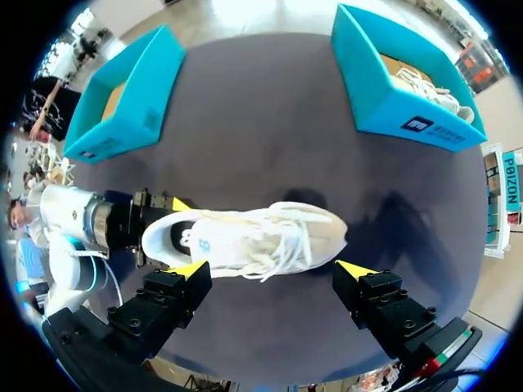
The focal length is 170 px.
**Question:** Width of the sneaker at x=246, y=240 please. In cm, please.
**Answer:** roughly 7.9cm

**Question:** Guess how far the sneaker at x=246, y=240 is from the lens. In cm, please.
**Answer:** It's about 19.4cm away.

